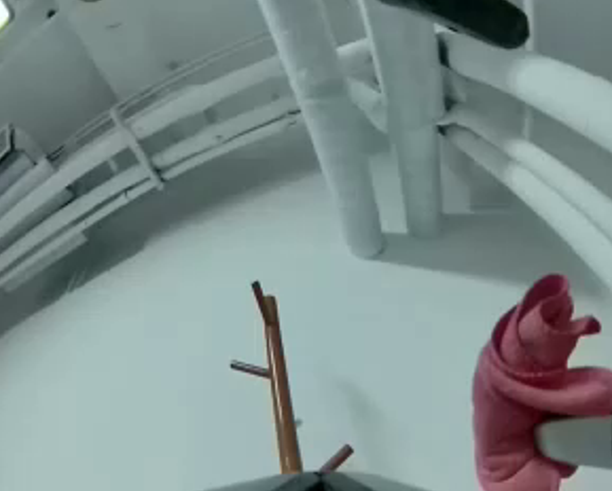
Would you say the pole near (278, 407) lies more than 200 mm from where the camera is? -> Yes
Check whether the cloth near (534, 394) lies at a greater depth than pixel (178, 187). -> No
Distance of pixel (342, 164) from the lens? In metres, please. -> 0.835
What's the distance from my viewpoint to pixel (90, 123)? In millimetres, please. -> 1591
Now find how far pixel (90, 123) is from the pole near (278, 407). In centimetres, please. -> 186.5
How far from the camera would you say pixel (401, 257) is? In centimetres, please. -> 96.0
